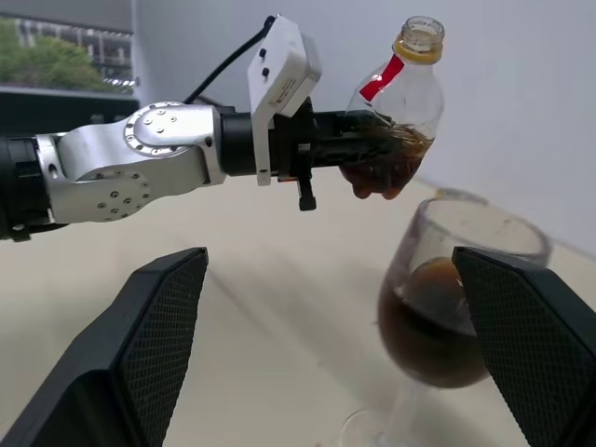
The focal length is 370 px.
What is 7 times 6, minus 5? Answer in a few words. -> It is 37.
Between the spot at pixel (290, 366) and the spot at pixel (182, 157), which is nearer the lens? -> Comparing the spot at pixel (182, 157) and the spot at pixel (290, 366), the smaller distance from the camera belongs to the spot at pixel (182, 157).
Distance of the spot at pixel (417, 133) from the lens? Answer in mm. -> The distance between the camera and the spot at pixel (417, 133) comes out to 269 millimeters.
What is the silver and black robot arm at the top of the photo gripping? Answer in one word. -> Bottle
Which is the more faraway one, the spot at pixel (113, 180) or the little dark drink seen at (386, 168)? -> Of the spot at pixel (113, 180) and the little dark drink seen at (386, 168), the one sitting further away is the little dark drink seen at (386, 168).
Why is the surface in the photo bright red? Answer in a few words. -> It isn't red; it's pale beige.
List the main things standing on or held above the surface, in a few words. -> Robot arm, bottle of brown liquid, stemmed glass
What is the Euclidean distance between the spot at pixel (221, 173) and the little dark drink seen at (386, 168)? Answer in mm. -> From the spot at pixel (221, 173) to the little dark drink seen at (386, 168) it is 130 millimeters.
